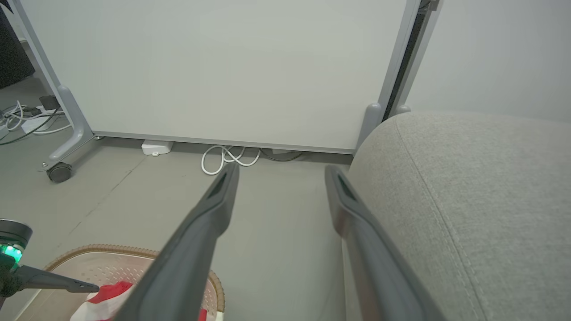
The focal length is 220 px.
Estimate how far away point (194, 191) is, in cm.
65.1
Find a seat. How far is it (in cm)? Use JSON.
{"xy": [482, 200], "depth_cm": 18.3}
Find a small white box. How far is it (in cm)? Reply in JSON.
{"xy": [156, 146], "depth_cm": 77.6}
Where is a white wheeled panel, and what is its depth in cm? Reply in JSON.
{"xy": [223, 67], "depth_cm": 58.0}
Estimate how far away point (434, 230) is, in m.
0.185
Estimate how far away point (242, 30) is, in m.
0.522
